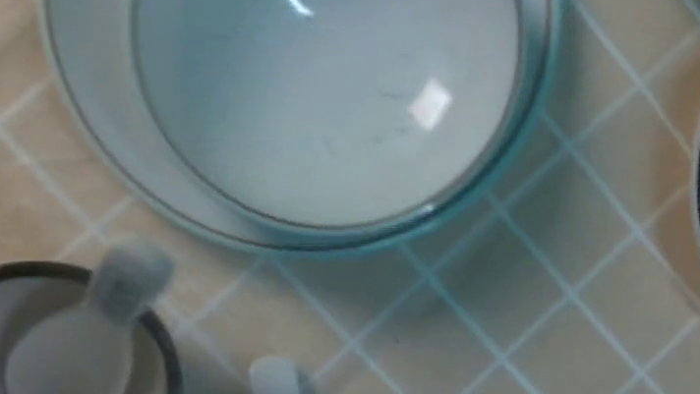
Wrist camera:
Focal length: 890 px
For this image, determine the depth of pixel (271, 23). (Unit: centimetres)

33.1 cm.

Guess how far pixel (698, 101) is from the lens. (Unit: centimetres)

36.2 cm.

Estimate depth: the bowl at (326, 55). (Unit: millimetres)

334 mm.

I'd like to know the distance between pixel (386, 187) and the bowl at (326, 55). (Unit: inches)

2.1 in.

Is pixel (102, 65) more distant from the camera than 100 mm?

Yes.

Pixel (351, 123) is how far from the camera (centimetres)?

33.5 cm.

